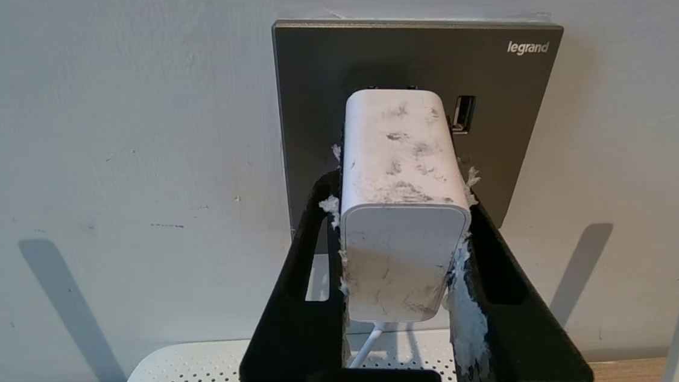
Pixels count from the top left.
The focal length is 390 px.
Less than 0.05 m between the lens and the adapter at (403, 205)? no
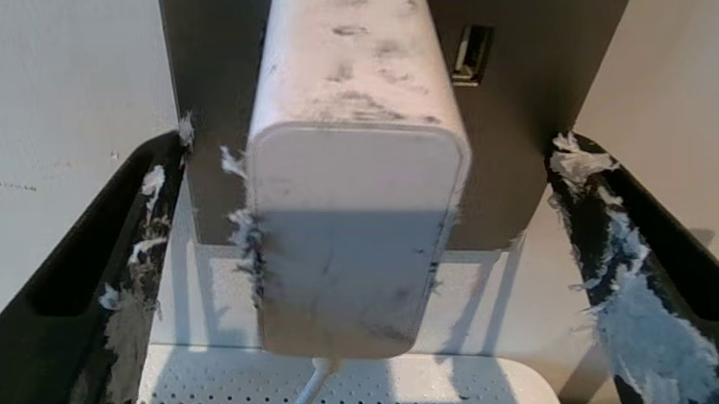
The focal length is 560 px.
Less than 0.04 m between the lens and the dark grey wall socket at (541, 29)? no
